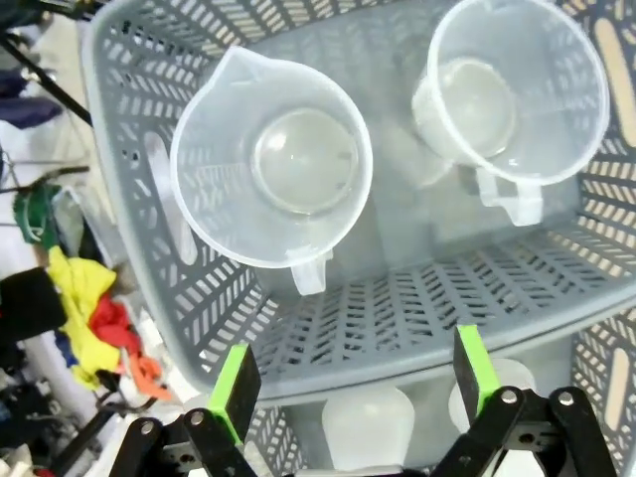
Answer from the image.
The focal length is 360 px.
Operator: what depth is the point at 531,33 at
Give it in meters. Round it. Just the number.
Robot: 0.15
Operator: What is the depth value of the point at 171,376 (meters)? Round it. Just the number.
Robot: 1.32
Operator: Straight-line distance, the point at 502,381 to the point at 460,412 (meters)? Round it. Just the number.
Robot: 0.05
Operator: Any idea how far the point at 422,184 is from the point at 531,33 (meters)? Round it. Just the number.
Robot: 0.14
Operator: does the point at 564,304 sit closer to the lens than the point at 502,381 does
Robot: yes
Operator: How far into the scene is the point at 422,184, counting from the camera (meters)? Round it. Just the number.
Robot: 0.26
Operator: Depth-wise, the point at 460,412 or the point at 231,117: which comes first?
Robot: point at 231,117
